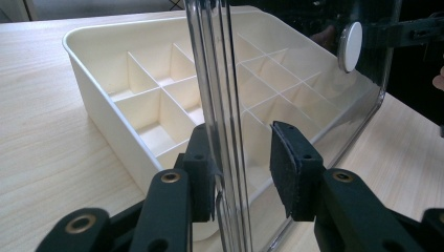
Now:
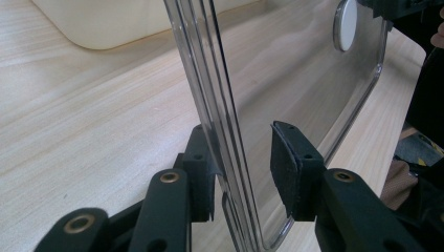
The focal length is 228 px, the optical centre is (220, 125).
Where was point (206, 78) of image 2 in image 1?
moved
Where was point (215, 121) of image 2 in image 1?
moved
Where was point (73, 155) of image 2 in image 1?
out of view
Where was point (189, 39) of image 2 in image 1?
moved
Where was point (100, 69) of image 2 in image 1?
out of view
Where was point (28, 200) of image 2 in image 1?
out of view
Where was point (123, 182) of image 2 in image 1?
out of view
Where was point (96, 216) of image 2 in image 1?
on the gripper
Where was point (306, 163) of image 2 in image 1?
on the gripper
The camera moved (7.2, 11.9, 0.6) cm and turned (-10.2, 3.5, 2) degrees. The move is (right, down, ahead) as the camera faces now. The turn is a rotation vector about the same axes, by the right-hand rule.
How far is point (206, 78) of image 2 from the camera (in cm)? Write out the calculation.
Same point in image 1: it moved, so can't triangulate
Depth by eye ~ 6.8 cm
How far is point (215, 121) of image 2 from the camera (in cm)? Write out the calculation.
Same point in image 1: it moved, so can't triangulate
Depth by eye ~ 7.3 cm
